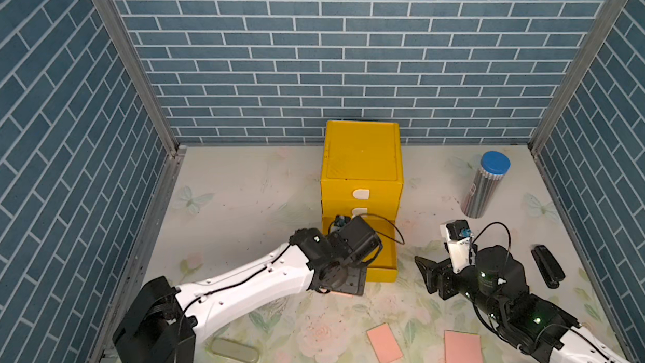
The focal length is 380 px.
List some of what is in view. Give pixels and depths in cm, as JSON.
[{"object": "yellow three-drawer cabinet", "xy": [361, 175], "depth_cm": 87.1}, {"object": "blue-capped striped cylinder", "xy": [481, 192], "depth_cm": 98.2}, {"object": "black stapler", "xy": [552, 273], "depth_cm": 92.5}, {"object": "translucent green eraser block", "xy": [225, 349], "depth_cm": 81.3}]
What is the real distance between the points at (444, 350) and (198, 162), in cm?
88.0
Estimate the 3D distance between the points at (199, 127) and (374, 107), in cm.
56.0
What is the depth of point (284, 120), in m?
1.199
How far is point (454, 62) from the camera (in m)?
1.042
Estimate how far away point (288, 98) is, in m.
1.134
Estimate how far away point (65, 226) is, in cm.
78.7
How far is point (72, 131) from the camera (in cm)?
80.9
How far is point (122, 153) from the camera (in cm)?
99.3
